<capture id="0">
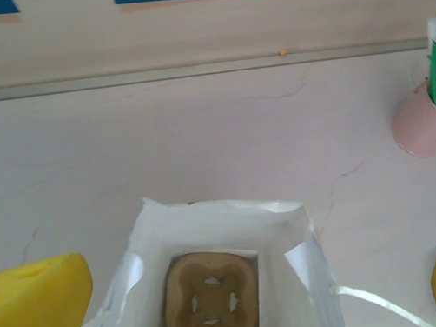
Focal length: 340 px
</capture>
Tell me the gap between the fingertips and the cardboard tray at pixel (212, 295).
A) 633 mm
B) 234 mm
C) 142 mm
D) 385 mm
D
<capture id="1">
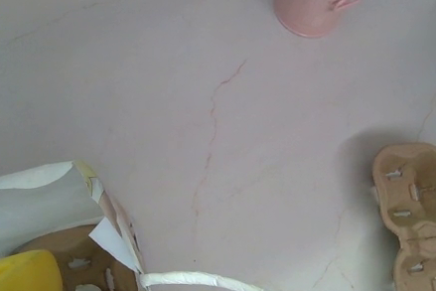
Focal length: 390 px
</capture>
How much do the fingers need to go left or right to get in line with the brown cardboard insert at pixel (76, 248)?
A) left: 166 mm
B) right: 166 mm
A
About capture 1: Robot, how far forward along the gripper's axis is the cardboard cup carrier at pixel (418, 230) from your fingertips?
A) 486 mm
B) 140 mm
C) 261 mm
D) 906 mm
C
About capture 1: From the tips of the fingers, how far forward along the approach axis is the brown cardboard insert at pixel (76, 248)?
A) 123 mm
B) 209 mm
B
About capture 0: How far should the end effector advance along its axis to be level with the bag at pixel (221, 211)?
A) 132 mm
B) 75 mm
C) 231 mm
A
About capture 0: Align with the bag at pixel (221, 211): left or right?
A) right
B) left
B
